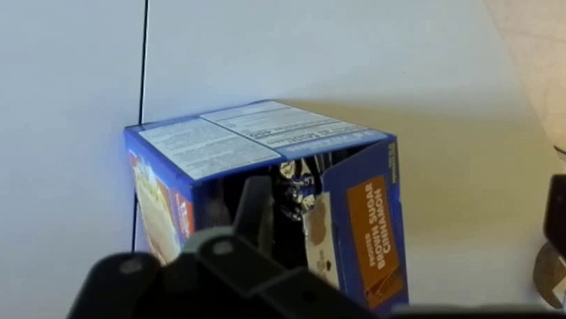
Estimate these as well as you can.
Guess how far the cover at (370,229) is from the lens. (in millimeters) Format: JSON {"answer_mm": 236}
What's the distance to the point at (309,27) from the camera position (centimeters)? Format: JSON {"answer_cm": 34}
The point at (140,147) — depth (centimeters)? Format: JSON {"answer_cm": 26}
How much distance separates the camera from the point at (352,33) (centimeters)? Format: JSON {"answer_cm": 35}
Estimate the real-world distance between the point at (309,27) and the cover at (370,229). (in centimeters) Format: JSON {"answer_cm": 16}
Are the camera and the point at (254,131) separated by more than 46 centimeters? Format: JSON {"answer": false}
